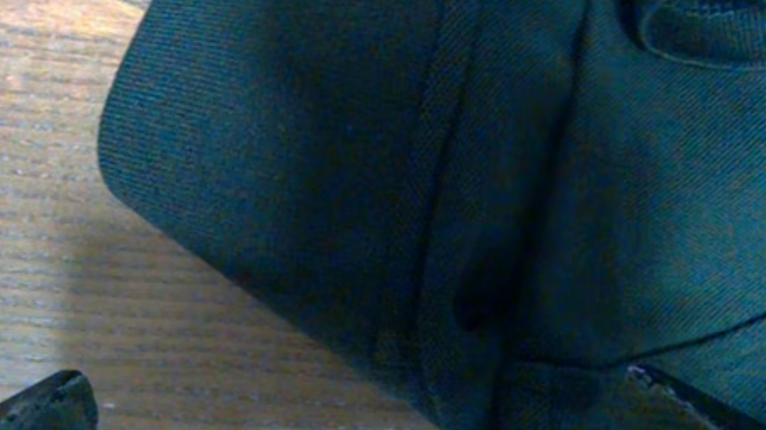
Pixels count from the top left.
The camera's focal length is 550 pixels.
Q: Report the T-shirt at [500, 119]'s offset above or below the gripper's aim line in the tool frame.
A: up: 3.9 cm
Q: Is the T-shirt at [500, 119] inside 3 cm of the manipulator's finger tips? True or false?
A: false
